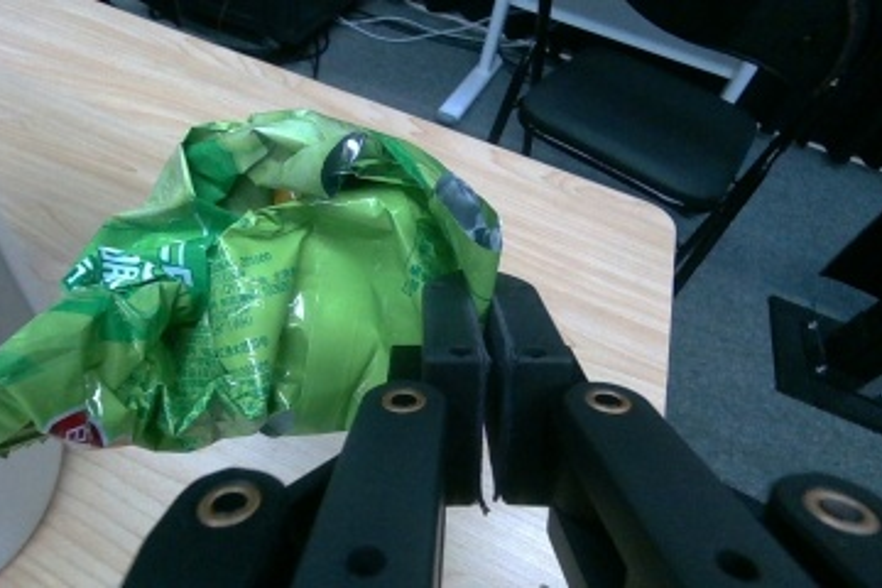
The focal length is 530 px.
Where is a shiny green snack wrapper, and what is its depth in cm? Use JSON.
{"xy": [224, 324], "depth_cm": 9.6}
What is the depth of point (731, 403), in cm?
114.3
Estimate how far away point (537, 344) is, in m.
0.083
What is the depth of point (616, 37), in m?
1.674
